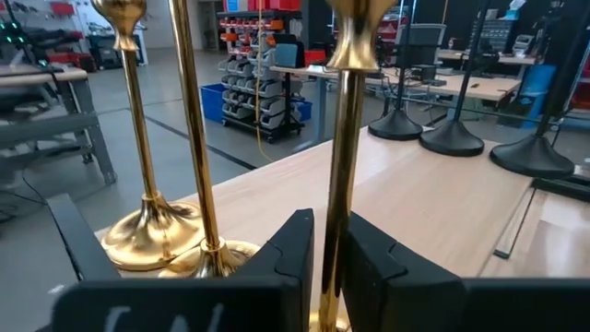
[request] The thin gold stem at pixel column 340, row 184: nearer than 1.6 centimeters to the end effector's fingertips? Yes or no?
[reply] no
